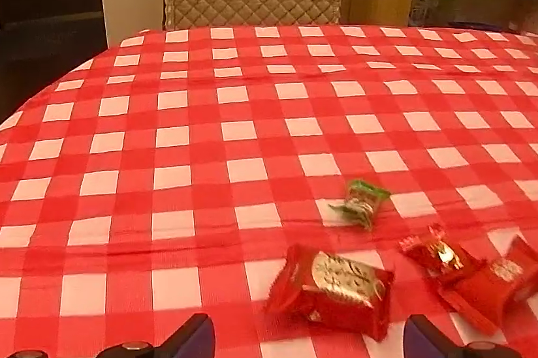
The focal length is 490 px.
Q: Does the small red-and-gold candy at (438, 254) come after or before the image centre in a left-to-right scan?
A: after
Q: If the small red-and-gold candy at (438, 254) and the silver label at (333, 290) were swept leftward together in the camera's view, which of the silver label at (333, 290) or the small red-and-gold candy at (438, 254) would be at the back, liable to be bumped from behind?
A: the small red-and-gold candy
Q: If the robot finishes with the red snack pack at (503, 285) and moves on to the green-wrapped candy at (361, 202), is its sideways motion in the image to the left or right?
A: left
Q: To grab the red snack pack at (503, 285) from the side while staying clear of the silver label at (333, 290), approach from its left or right side, camera's view?
A: right
